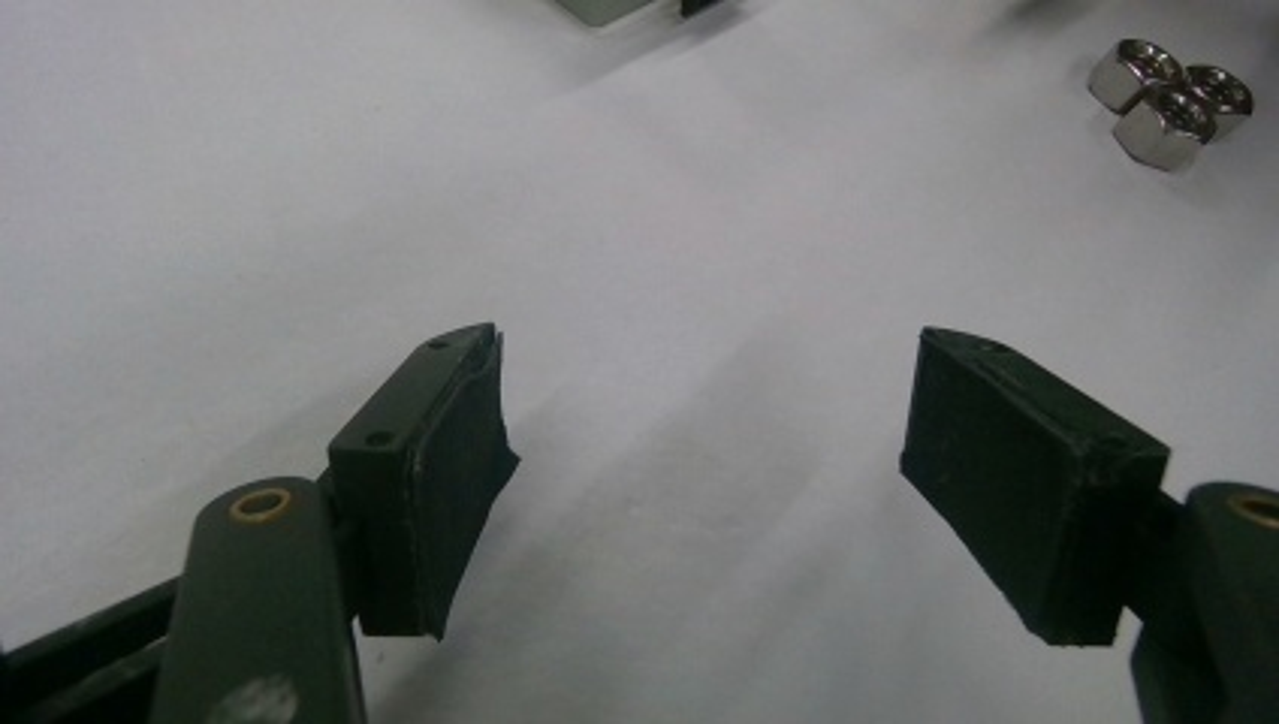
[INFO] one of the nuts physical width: 2 cm.
